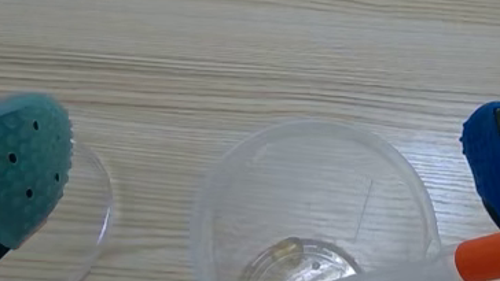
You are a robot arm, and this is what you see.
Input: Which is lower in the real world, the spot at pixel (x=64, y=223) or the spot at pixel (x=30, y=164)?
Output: the spot at pixel (x=64, y=223)
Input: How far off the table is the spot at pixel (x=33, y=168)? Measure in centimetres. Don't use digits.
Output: sixteen centimetres
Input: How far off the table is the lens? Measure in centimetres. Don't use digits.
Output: twenty-five centimetres
